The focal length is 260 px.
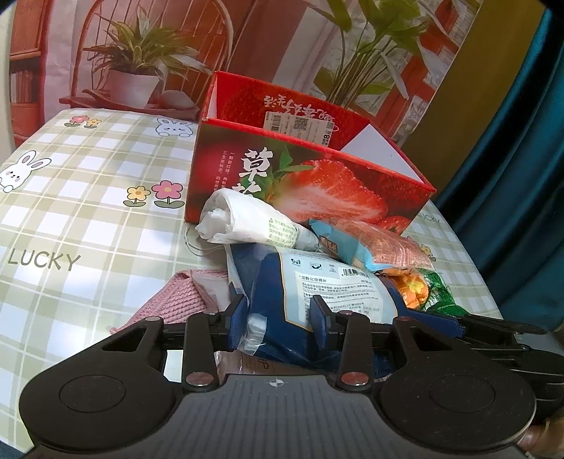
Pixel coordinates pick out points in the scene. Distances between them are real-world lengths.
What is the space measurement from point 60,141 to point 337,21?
0.649 metres

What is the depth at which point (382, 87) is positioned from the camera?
0.537 m

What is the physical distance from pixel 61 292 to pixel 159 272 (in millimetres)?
131

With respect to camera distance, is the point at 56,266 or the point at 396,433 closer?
the point at 396,433

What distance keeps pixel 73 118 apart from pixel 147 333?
0.670 metres

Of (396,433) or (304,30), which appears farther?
(304,30)

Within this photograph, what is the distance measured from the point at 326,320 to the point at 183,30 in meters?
0.602

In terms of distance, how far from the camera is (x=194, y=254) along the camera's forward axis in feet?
1.093

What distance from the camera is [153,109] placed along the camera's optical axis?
20.92 inches

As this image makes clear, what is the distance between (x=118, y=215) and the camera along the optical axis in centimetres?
33.3

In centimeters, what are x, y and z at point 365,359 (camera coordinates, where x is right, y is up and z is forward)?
(2.6, -3.6, 6.8)

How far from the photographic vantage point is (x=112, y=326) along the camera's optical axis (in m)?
0.229

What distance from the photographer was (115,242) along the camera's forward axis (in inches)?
11.91

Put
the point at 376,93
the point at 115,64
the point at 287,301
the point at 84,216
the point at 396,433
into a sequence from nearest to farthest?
the point at 396,433
the point at 287,301
the point at 84,216
the point at 115,64
the point at 376,93

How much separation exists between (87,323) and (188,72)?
52.8cm

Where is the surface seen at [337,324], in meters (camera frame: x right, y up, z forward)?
(0.025, -0.036, 0.103)

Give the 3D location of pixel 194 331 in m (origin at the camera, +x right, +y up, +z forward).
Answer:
(-0.029, -0.033, 0.086)

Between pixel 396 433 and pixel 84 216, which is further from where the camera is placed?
pixel 84 216

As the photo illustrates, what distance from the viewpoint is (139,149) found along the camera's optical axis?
17.72 inches

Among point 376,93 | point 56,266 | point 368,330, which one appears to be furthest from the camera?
point 376,93

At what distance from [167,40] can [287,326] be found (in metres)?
0.602

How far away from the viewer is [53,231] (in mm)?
270

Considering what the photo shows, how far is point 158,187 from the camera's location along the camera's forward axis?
0.400 metres
